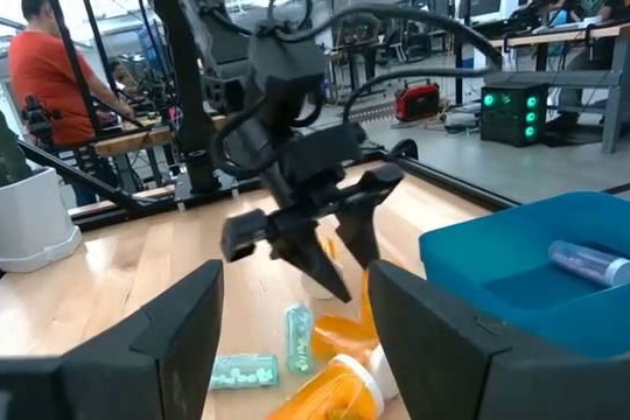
1. Which way is the blue bin at [484, 256] from the fingertips, left or right, and how far?
Right: 20.1 centimeters
2. How far away from the fingertips is the white cap at [622, 270]?
About 35.6 centimeters
3. Given the gripper's current pointing direction, how far ahead of the fingertips is the blue bin at [484, 256]?
About 23.1 centimeters
